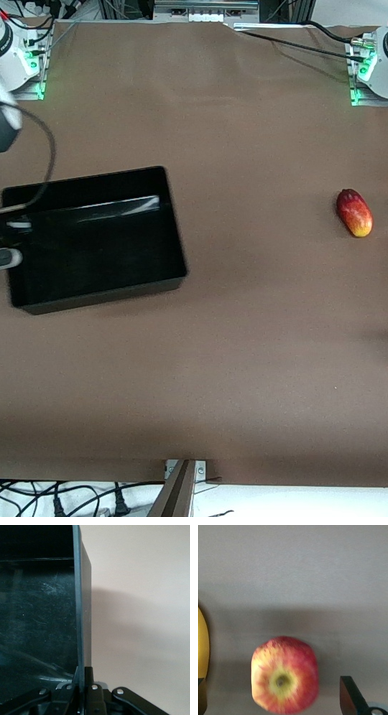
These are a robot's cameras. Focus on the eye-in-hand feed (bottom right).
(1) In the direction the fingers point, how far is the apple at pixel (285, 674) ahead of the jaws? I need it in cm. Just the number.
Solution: 4.2
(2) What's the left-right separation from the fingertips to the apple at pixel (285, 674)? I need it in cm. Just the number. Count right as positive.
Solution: +0.7
